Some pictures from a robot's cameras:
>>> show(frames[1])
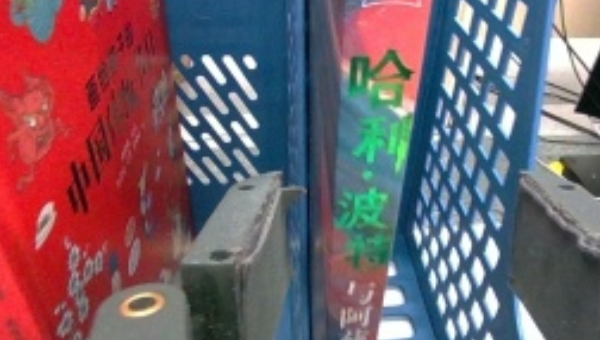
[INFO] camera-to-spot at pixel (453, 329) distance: 263 mm.
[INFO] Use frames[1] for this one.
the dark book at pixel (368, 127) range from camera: 98 mm.
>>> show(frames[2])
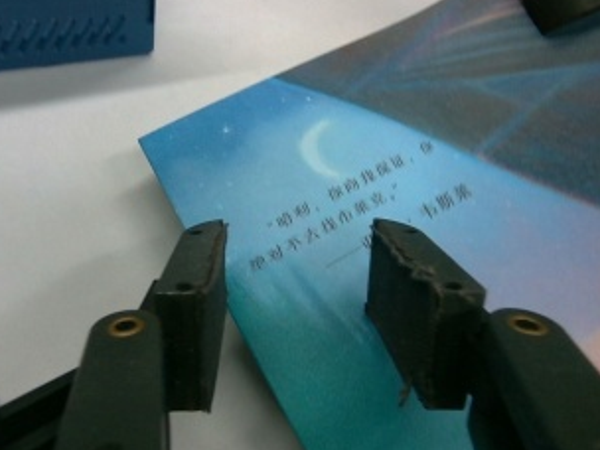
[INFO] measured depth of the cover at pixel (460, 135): 134 mm.
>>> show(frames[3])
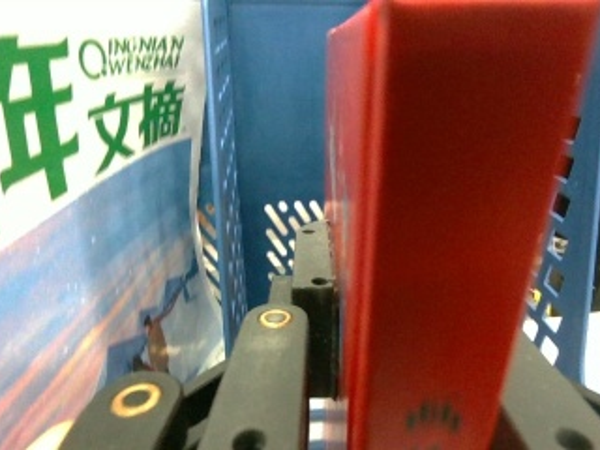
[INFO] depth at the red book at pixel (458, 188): 38 mm.
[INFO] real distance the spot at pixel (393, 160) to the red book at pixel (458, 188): 7 mm.
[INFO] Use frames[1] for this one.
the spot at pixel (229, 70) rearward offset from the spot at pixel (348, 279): 157 mm.
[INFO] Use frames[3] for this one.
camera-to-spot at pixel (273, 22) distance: 228 mm.
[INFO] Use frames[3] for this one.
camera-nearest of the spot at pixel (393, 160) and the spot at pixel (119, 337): The spot at pixel (393, 160).
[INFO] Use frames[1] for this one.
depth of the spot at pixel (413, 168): 321 mm.
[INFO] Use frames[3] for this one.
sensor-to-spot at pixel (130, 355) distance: 200 mm.
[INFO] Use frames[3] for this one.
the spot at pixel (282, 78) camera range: 242 mm.
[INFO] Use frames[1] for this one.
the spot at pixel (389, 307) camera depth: 311 mm.
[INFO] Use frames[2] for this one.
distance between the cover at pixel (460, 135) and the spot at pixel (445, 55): 34 mm.
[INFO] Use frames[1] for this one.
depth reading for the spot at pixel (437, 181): 284 mm.
